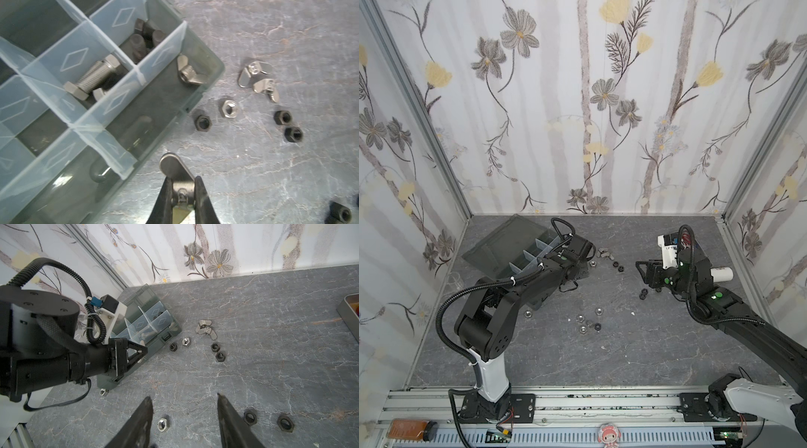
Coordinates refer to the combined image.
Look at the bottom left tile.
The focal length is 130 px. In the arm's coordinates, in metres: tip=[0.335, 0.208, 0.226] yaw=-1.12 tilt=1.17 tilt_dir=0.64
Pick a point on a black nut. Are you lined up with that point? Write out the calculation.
Black nut: pixel (250, 418)
Spot straight below the gripper: (226, 424)
Offset right in the picture ≈ 0.044 m
Offset up in the picture ≈ 0.006 m
Picture right, in the arm's axes = (cos(yaw), sin(yaw)) = (cos(-1.12), sin(-1.12)) = (0.436, -0.900)
Picture up, in the arm's axes = (-sin(yaw), cos(yaw)) = (0.900, 0.436)
Move = offset right × picture right + offset up × picture up = 0.044 × (0.436, -0.900) + 0.006 × (0.900, 0.436) = (0.025, -0.037) m
Goal = tip + move = (0.335, 0.208) + (0.025, -0.037) = (0.360, 0.171) m
Distance to move = √(0.025² + (-0.037)²) = 0.045 m
Lined up (within 0.02 m)? 0.045 ≥ 0.02, so no
